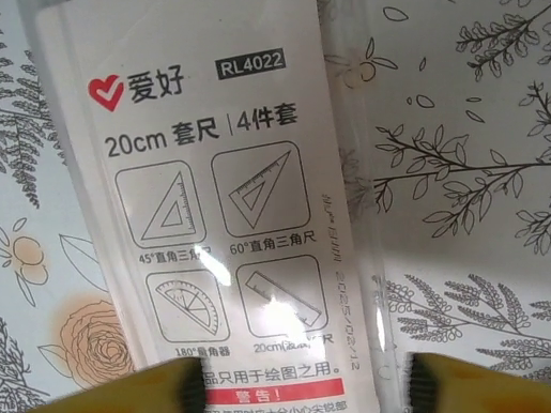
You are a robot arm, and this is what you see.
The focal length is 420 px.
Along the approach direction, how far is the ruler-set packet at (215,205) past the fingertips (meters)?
About 0.038 m, forward only.

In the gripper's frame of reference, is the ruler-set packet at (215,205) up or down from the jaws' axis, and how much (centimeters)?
You'd move 2.5 cm up.

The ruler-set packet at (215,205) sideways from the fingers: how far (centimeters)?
About 2.5 cm left.

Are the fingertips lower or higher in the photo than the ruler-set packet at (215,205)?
The fingertips are lower in the photo.

